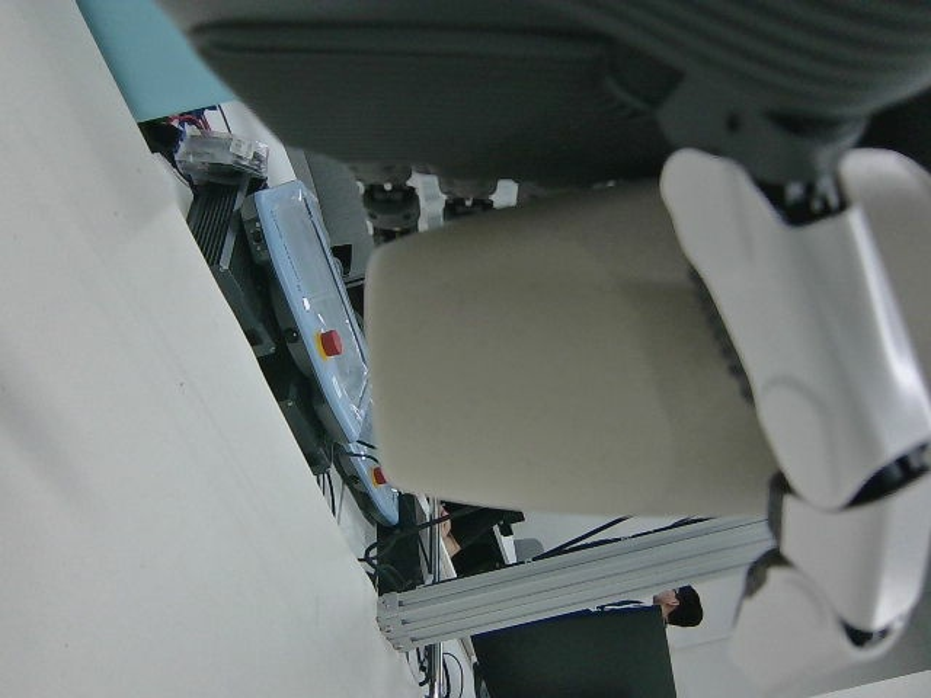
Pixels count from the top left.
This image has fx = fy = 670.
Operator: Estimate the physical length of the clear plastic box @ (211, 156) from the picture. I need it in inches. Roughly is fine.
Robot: 4 in
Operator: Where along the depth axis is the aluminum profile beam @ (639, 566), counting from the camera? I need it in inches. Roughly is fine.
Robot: 28 in
